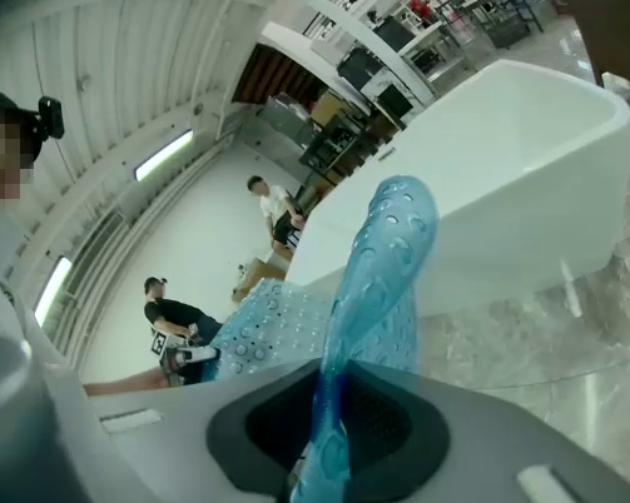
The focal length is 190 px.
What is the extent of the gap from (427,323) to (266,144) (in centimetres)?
655.1

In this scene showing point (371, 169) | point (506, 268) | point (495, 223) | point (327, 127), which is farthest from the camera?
point (327, 127)

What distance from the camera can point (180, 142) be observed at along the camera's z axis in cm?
276.2

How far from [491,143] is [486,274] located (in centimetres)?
45.6

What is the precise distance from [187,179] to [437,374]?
17.171 feet

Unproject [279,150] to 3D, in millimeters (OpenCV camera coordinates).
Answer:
(-1170, -3263, 5839)

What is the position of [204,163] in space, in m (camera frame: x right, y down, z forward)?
(-2.724, -2.184, 4.221)

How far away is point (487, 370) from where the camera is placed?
1.783 feet

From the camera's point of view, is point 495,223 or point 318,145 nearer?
point 495,223

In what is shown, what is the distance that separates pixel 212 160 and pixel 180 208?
1563 mm

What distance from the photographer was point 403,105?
227.6cm

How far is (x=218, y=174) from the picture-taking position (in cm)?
473.7

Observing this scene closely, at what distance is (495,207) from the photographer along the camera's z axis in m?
0.34

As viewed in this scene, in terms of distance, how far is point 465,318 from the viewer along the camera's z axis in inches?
29.24

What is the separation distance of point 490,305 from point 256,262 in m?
3.44

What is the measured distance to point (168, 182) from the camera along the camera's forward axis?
3.78 m

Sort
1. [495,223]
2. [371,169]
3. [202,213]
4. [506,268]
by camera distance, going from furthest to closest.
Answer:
[202,213]
[371,169]
[506,268]
[495,223]

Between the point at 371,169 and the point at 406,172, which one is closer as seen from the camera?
the point at 406,172

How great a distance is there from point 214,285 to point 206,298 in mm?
323

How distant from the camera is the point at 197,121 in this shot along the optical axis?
3.19 m

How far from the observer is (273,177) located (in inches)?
224.61

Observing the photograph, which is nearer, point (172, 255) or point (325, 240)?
point (325, 240)

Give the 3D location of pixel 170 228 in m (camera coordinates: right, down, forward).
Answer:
(-3.161, -0.549, 3.708)
